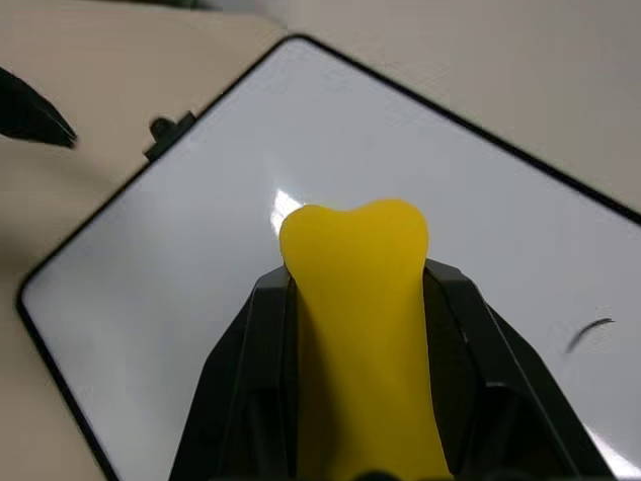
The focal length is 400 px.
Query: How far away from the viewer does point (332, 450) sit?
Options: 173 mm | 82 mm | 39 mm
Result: 82 mm
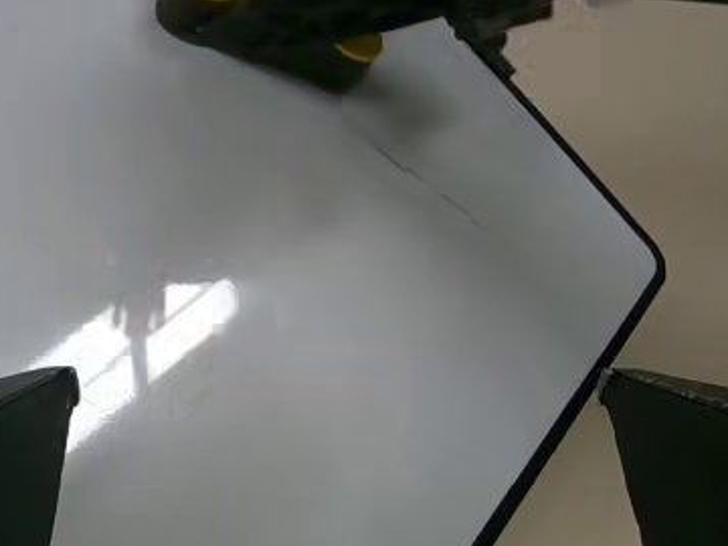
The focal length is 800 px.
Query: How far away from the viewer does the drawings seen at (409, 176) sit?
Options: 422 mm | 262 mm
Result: 262 mm
